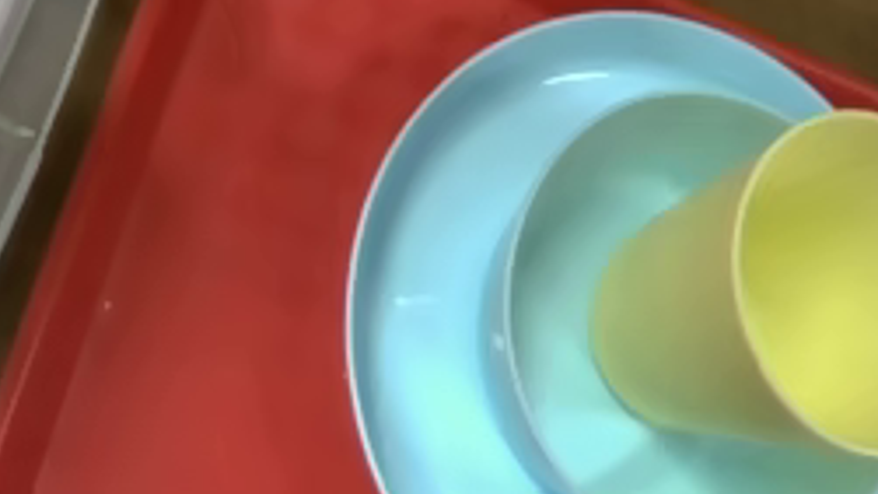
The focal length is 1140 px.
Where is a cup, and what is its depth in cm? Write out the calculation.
Position in the image: (802, 299)
Edge pixels: (785, 440), (828, 117)
Size in pixels = √((828 − 785)² + (440 − 117)²) = 326 px
Physical size ≈ 7.1 cm
Distance = focal length × physical size ÷ size in pixels = 1140 × 7.1 ÷ 326 = 24.8 cm
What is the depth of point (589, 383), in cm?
31.2
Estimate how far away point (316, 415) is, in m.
0.29
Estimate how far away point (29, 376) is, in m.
0.26
